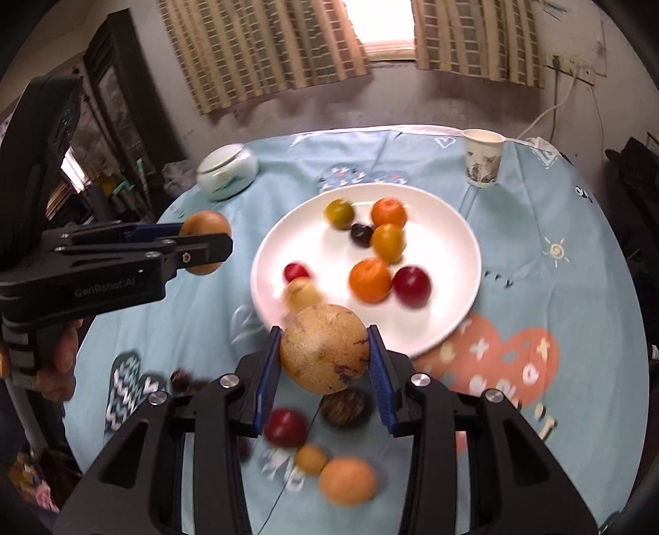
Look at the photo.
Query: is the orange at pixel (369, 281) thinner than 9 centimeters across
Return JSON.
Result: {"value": true}
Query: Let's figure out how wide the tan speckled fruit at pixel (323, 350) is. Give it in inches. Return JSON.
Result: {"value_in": 1.5}
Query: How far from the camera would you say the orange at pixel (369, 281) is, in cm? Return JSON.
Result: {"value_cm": 23.6}
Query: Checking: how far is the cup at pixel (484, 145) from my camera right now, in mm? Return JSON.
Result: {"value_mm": 279}
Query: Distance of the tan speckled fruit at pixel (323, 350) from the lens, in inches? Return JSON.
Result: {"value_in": 3.8}
